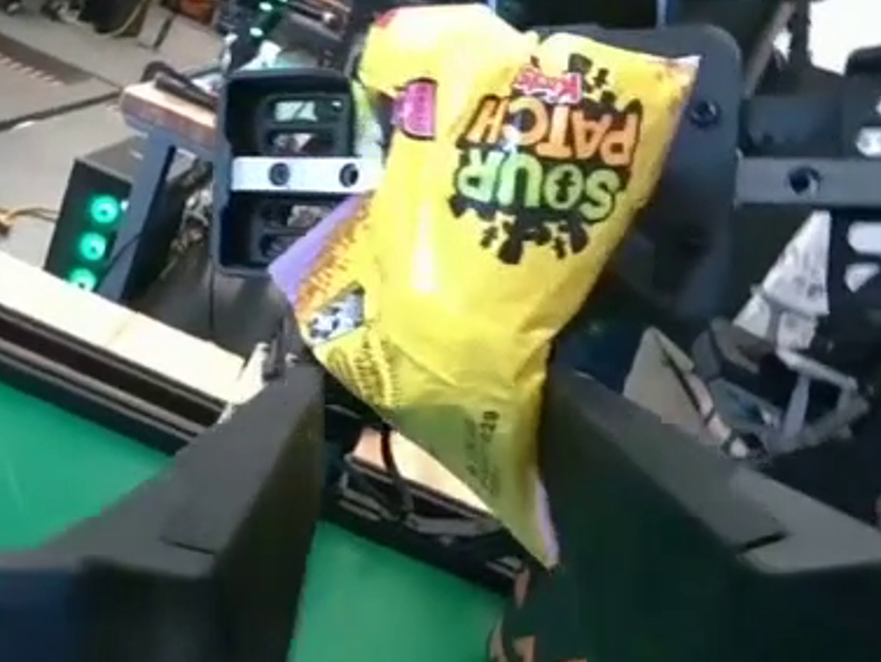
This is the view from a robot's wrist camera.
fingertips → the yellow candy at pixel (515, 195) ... 1.3in
